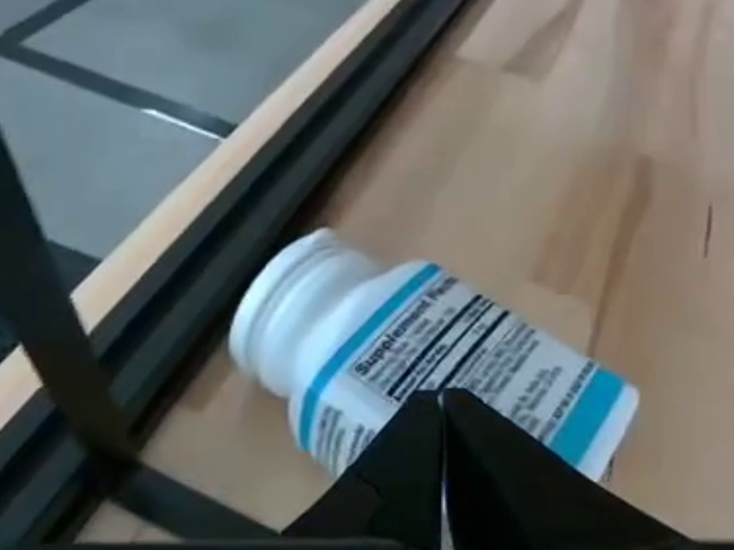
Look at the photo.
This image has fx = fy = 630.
### depth check: the medicine bottle at (x=422, y=373) beyond point (x=647, y=141)? Return a boolean.
false

### Please report the distance between the lens and point (x=729, y=104). Answer in a sentence.
The estimated depth of point (x=729, y=104) from the camera is 28.3 centimetres.

### What's the camera depth reading for point (x=248, y=78)? Answer in a sentence.
The camera depth at point (x=248, y=78) is 172.5 centimetres.

### How far into the scene is point (x=524, y=338), counting from the camera? Answer in a sentence.
Point (x=524, y=338) sits 13.7 centimetres from the camera.

